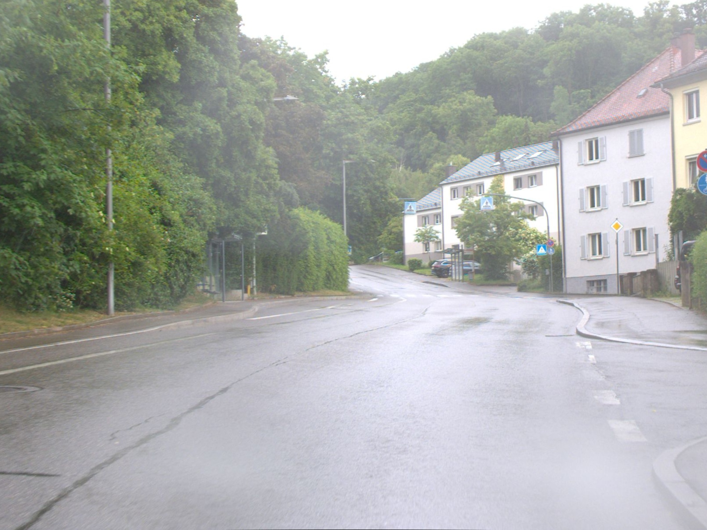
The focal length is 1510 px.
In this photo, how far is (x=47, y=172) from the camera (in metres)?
27.5

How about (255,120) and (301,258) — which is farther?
(301,258)

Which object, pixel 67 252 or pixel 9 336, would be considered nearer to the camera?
pixel 9 336

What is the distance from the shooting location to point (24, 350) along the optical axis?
870 inches

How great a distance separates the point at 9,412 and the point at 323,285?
63038mm

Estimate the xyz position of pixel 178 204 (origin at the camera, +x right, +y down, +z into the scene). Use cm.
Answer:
(-386, -132, 3343)

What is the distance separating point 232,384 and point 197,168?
26.2m

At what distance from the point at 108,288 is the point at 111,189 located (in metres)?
2.60

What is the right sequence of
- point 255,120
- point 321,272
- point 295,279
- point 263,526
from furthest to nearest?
point 321,272 → point 295,279 → point 255,120 → point 263,526

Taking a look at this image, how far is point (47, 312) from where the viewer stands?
95.3 feet

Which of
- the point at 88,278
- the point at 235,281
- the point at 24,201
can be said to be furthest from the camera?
the point at 235,281

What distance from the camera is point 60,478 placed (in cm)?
978

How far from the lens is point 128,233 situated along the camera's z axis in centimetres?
3190

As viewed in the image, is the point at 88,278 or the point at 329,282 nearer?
the point at 88,278

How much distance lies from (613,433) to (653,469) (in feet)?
7.75

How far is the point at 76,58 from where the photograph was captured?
27.3m

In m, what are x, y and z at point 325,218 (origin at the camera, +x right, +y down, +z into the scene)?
(-1.41, -2.34, 77.01)

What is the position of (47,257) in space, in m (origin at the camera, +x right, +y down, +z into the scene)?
(-5.75, -0.13, 28.42)

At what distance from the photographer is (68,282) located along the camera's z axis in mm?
29897

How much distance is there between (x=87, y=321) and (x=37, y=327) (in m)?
2.66

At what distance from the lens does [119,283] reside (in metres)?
32.0

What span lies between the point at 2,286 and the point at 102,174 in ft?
16.4

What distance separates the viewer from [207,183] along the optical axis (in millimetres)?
38877
